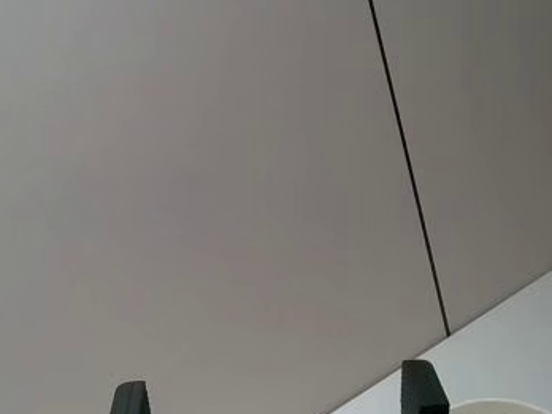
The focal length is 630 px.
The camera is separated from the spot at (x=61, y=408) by 490 mm.
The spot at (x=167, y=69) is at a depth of 482 mm.
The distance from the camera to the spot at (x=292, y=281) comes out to 581 mm.
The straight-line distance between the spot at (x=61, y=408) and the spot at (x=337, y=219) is 291 mm.
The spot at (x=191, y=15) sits 484 mm from the camera.
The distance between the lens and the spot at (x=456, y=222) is 670 mm.
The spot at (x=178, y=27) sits 481 mm from the camera.
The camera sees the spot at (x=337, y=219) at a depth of 593 mm.
